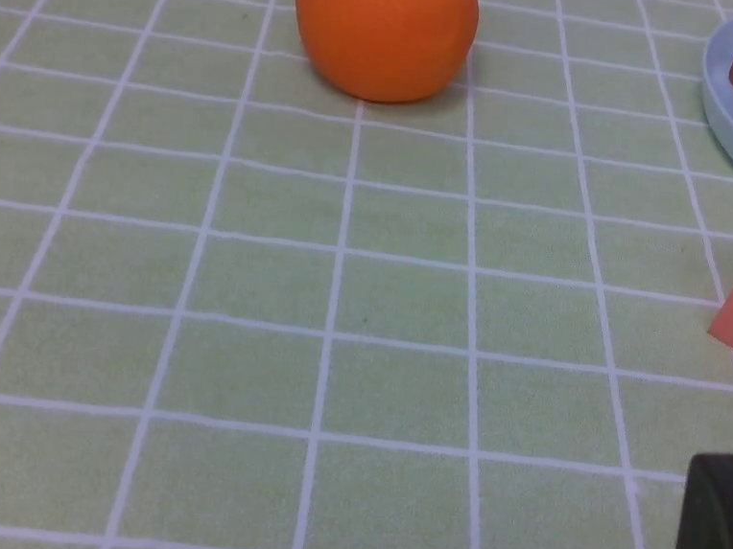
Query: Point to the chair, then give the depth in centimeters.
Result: There isn't a chair in this view.
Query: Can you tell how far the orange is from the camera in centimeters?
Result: Approx. 34cm.
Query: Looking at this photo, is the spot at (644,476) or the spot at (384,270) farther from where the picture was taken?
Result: The spot at (384,270).
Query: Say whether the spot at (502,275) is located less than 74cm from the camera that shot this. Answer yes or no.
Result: Yes.
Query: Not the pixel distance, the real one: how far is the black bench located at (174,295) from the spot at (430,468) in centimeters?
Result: There isn't a black bench in this view.
